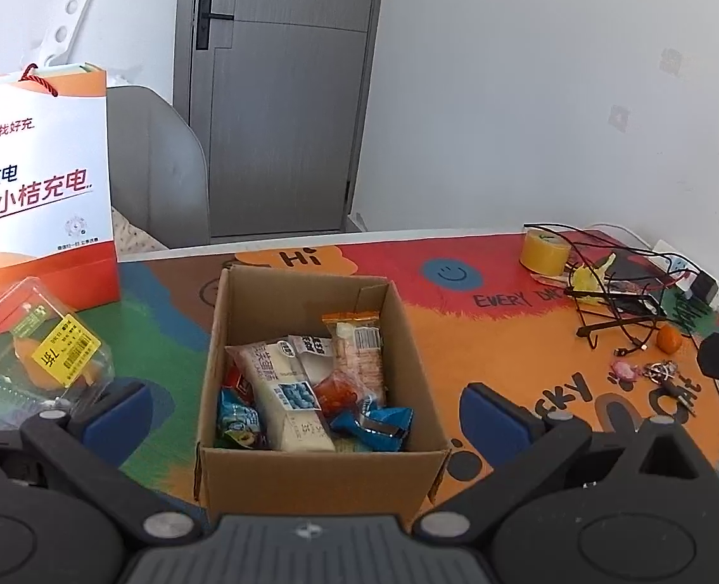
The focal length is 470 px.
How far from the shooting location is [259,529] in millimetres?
58

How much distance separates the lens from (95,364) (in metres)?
0.349

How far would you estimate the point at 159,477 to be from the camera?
32.1 cm

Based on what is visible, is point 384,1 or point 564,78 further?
point 384,1

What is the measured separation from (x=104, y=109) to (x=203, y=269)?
255 mm

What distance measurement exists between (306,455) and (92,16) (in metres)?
1.865

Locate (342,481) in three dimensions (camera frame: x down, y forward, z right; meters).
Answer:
(0.114, 0.269, -0.008)

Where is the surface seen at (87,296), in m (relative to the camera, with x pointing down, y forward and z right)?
(0.007, 0.465, -0.303)

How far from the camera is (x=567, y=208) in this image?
1122 millimetres

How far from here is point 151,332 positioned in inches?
18.21

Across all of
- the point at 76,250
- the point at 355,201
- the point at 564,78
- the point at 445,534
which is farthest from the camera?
the point at 355,201

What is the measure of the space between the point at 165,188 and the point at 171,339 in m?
0.612

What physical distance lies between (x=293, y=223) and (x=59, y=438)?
2.240 metres

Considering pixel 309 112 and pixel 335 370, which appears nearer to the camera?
pixel 335 370

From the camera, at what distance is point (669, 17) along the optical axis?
2.364 feet

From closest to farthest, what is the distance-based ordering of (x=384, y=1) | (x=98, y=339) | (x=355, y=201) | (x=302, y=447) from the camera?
(x=302, y=447) → (x=98, y=339) → (x=384, y=1) → (x=355, y=201)

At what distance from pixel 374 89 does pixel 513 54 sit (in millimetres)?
896

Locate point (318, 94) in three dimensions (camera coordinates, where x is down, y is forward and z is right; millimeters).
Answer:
(-874, 1954, -169)

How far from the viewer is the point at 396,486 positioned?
0.280m

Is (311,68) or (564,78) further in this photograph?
(311,68)

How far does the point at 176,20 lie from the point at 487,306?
5.432 ft

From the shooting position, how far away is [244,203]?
2098 millimetres

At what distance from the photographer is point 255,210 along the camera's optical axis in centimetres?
214.6
